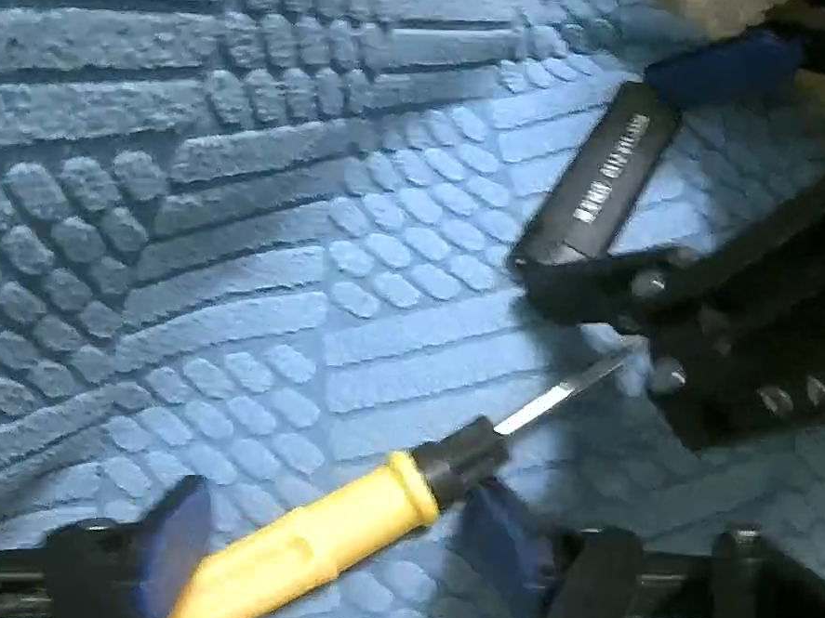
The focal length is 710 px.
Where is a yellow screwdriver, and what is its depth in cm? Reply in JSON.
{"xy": [326, 536], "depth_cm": 14.1}
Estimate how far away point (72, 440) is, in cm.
14.6
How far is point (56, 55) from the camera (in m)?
0.089
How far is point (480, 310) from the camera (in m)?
0.177
